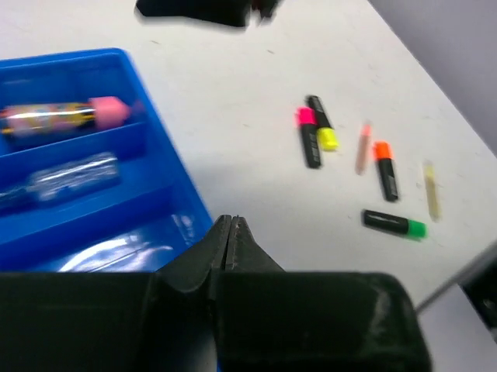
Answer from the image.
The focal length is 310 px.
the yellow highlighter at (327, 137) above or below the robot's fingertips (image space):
above
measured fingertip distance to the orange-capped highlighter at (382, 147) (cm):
45.0
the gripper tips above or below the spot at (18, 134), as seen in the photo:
below
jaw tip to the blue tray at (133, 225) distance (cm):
22.9
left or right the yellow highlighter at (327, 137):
right
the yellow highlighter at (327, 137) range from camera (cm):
48.6
